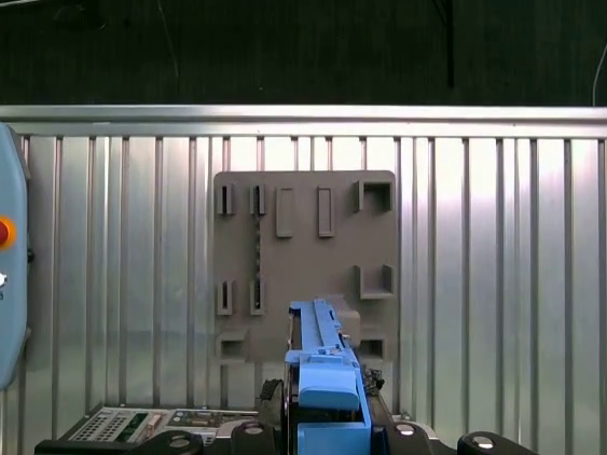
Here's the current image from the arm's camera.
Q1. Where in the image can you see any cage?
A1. no cage in this image

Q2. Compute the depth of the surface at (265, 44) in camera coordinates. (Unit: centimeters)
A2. 127.1

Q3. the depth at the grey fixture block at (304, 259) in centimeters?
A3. 47.9

